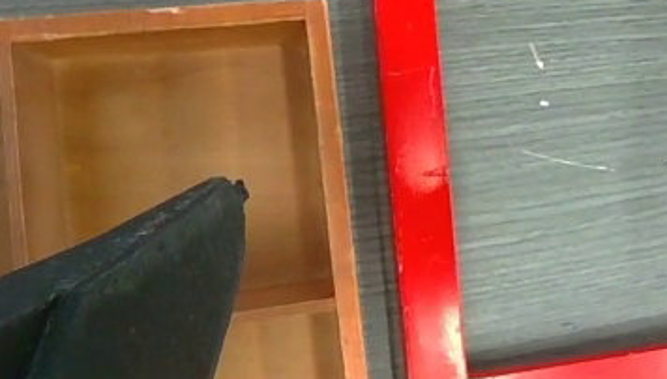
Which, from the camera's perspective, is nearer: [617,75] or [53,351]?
[53,351]

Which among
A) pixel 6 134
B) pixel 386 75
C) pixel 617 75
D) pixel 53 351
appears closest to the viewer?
pixel 53 351

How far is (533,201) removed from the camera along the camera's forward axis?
11.50 inches

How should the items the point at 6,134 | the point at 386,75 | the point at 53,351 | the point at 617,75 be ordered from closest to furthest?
the point at 53,351 < the point at 6,134 < the point at 386,75 < the point at 617,75

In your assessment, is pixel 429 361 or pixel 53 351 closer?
pixel 53 351

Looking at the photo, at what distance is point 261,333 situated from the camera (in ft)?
0.939

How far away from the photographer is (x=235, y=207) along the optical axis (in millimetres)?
153

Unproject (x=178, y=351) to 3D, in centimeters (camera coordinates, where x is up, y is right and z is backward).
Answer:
(-2.3, -2.2, -12.8)

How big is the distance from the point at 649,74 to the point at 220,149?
0.160 m

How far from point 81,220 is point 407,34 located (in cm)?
12.2

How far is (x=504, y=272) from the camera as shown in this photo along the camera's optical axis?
29.2 centimetres

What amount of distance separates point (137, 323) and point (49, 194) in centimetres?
16.2

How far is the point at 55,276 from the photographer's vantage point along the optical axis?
0.106 metres

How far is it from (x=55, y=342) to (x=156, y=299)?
0.025 m

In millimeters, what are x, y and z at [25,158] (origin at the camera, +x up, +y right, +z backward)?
(10, -84, -245)

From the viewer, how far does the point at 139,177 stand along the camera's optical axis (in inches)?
11.25

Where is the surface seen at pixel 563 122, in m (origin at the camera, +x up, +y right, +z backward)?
(0.024, 0.085, -0.292)

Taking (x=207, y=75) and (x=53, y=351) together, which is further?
(x=207, y=75)

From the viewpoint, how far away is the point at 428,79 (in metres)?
0.271

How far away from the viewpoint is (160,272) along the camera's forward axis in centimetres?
12.1

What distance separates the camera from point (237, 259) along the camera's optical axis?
0.155m

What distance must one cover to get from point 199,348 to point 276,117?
158 mm
